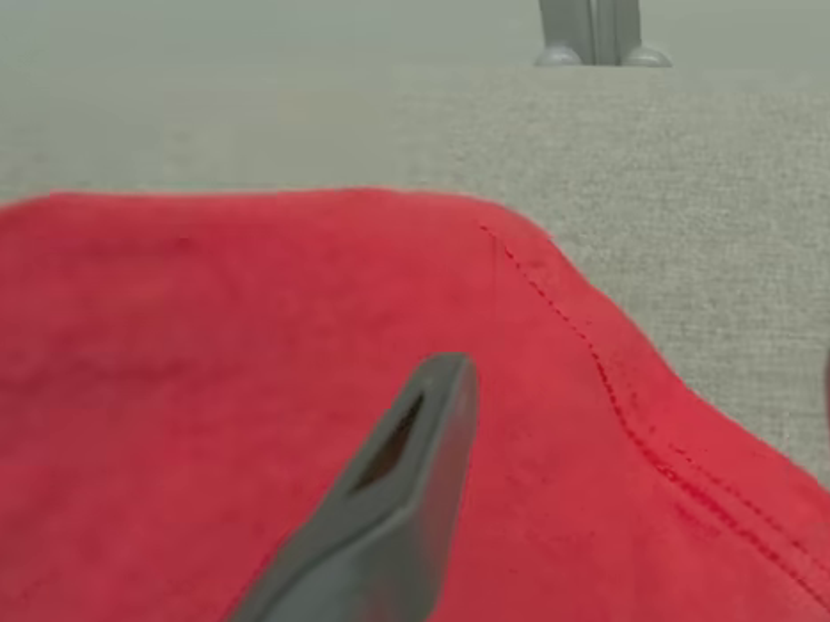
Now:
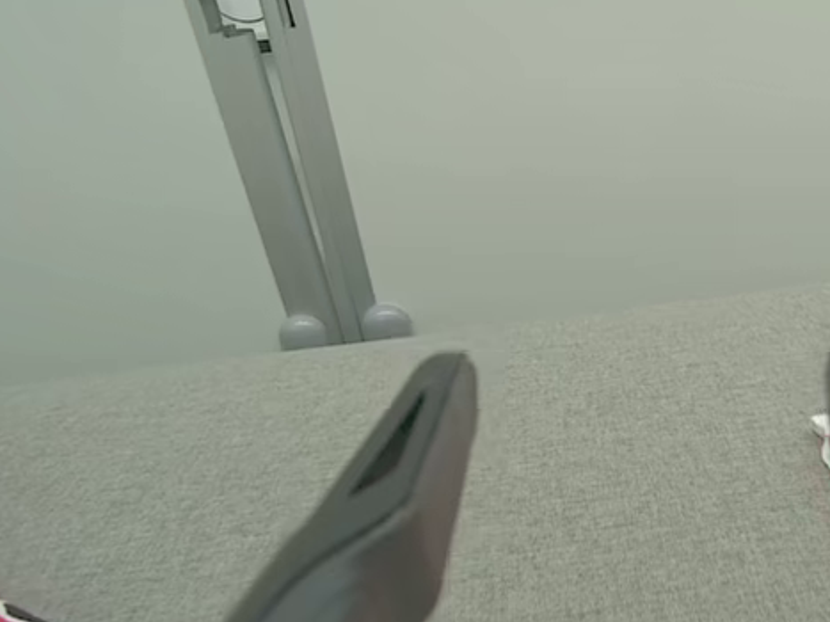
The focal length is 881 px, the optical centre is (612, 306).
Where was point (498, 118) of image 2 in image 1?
out of view
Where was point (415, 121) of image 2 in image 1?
out of view
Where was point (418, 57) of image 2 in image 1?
out of view
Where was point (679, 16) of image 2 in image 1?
out of view
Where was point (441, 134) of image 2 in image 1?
out of view
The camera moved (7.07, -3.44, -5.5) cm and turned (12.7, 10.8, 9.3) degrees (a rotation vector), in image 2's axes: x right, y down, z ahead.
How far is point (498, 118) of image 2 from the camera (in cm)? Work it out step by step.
Match in image 1: out of view, so can't triangulate
Estimated depth ≈ 66.2 cm
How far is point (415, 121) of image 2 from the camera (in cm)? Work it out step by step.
Match in image 1: out of view, so can't triangulate
Estimated depth ≈ 65.9 cm
